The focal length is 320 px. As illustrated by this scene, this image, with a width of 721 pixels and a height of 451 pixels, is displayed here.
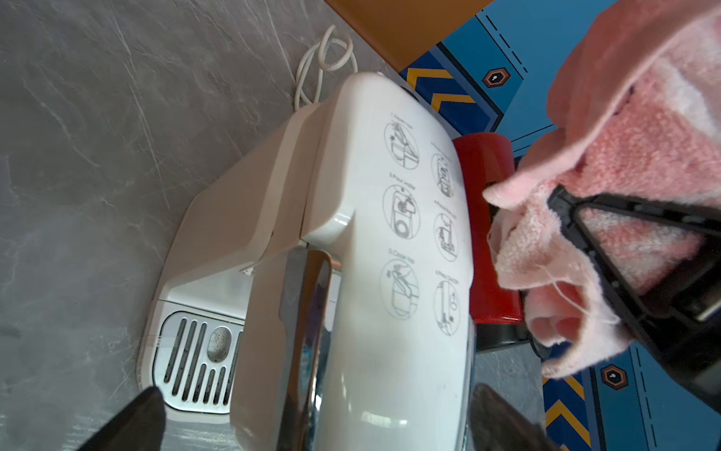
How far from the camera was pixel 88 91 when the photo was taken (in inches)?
9.97

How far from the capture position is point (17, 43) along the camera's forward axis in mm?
224

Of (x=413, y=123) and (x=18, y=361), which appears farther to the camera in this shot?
(x=18, y=361)

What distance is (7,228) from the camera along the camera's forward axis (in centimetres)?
20.1

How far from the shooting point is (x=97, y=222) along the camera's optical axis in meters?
0.240

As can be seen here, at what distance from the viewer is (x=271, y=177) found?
0.157 meters

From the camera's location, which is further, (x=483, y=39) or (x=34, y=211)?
(x=483, y=39)

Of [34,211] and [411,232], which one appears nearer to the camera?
[411,232]

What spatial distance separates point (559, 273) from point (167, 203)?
0.306 meters

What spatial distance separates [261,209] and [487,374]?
59.6 centimetres

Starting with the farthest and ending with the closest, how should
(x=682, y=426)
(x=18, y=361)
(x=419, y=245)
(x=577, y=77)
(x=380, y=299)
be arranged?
(x=682, y=426) → (x=18, y=361) → (x=577, y=77) → (x=419, y=245) → (x=380, y=299)

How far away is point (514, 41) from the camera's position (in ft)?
1.923

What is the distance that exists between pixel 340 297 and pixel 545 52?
0.662 m

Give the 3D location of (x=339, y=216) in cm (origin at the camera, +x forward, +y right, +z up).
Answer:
(11.8, -0.8, 0.3)

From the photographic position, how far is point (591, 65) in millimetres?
154

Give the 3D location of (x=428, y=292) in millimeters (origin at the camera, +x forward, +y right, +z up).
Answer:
(137, 27, -26)

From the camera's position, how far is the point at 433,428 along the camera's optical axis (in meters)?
0.126

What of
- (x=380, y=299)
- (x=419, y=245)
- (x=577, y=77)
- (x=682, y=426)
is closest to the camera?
(x=380, y=299)

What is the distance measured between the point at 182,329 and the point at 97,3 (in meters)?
0.302

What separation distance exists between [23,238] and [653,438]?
100.7 centimetres

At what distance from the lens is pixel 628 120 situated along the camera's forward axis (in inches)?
5.82

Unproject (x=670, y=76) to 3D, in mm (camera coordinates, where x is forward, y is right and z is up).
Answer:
(140, 119, 54)

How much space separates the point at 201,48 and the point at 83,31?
0.111 m
